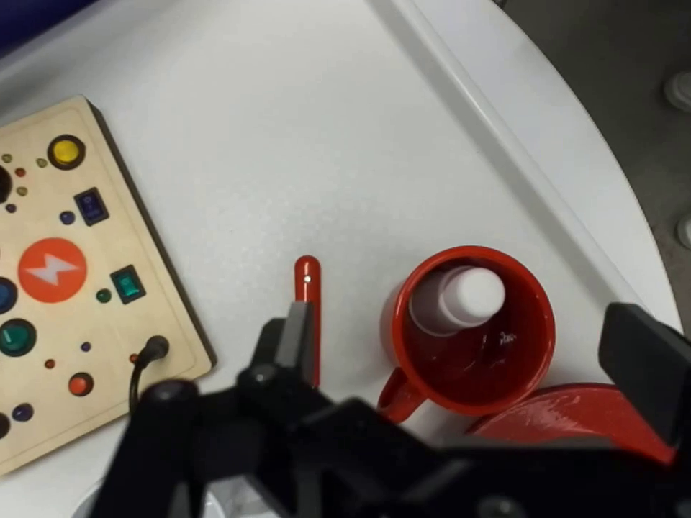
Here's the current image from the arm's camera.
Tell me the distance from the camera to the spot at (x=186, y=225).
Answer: Roughly 37.5 centimetres
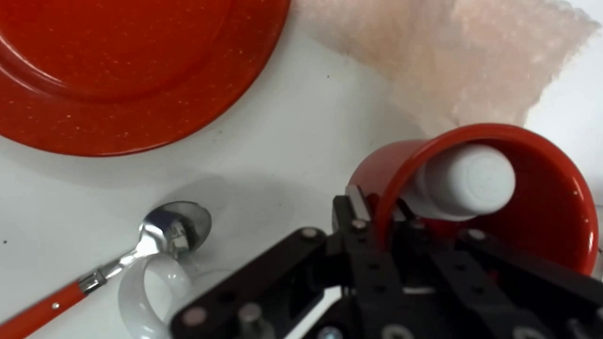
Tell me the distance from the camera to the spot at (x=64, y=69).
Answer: Roughly 24.7 centimetres
